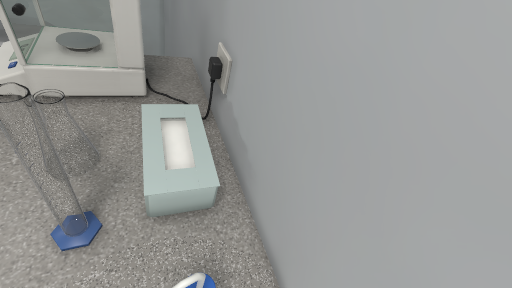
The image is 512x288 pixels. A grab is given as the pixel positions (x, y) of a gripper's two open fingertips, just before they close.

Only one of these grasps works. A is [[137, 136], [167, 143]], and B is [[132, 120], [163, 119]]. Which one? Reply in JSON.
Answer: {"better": "A", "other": "finger_hits_object"}

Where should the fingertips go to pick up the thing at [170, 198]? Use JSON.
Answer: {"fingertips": [[137, 154], [168, 152]]}

